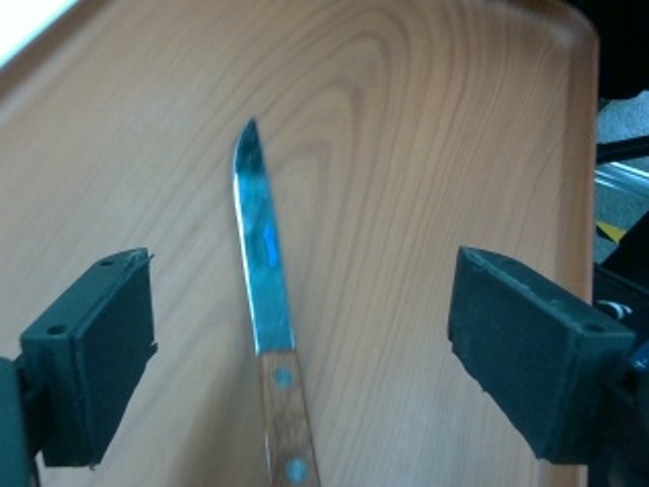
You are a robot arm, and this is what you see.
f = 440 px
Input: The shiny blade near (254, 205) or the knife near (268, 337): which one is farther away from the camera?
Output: the shiny blade
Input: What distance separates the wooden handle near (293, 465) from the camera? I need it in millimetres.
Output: 133 millimetres
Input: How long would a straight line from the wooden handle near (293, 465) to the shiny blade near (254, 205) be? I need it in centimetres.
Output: 9.7 centimetres
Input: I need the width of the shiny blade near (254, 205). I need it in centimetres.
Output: 1.4 centimetres
